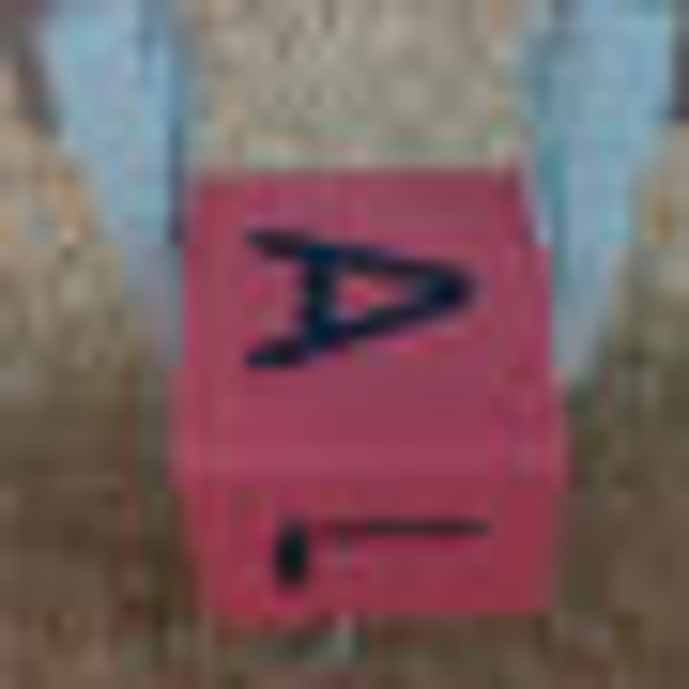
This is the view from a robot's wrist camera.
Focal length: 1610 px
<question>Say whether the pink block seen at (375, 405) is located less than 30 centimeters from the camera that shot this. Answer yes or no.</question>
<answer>Yes.</answer>
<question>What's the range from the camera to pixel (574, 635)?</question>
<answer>Approx. 17.1 centimeters.</answer>
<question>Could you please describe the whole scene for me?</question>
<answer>A pinkish-red block sits between two light blue-grey gripper fingers, with a dark letter A on its upper face and a dark L-shaped mark on the face below, both turned sideways. The background is a speckled brown and tan surface, and the image is rather blurry. A small pale bluish thing peeks out just below the block.</answer>
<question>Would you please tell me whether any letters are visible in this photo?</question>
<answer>Yes, there are.</answer>
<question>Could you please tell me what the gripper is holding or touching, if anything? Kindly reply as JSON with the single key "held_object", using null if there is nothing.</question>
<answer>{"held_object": "red block"}</answer>
